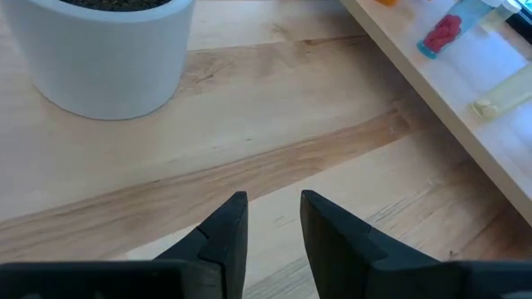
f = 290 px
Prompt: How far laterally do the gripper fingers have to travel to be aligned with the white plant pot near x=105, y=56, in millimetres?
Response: left: 76 millimetres

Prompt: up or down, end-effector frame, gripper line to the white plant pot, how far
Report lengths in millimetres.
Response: up: 52 millimetres

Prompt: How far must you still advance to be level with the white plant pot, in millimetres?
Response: 44 millimetres

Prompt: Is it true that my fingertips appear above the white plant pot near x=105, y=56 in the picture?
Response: no

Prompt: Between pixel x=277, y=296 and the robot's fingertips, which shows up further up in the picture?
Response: the robot's fingertips

